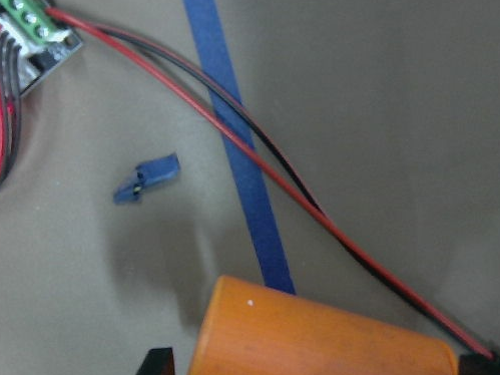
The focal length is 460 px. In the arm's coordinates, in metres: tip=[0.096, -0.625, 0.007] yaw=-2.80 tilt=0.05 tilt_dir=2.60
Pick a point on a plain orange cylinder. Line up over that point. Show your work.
Plain orange cylinder: at (314, 358)
Spot straight below the gripper: (312, 355)
Offset right in the picture ≈ -0.002 m
Offset up in the picture ≈ 0.012 m
Picture right, in the arm's axes = (cos(yaw), sin(yaw)) = (cos(-2.80), sin(-2.80)) = (-0.942, -0.335)
Picture up, in the arm's axes = (-sin(yaw), cos(yaw)) = (0.335, -0.942)
Move = offset right × picture right + offset up × picture up = -0.002 × (-0.942, -0.335) + 0.012 × (0.335, -0.942) = (0.006, -0.011) m
Goal = tip + move = (0.096, -0.625) + (0.006, -0.011) = (0.102, -0.636) m
Length of the move = √(0.006² + (-0.011)²) = 0.013 m
Already lined up (within 0.02 m)? 0.013 < 0.02, so yes
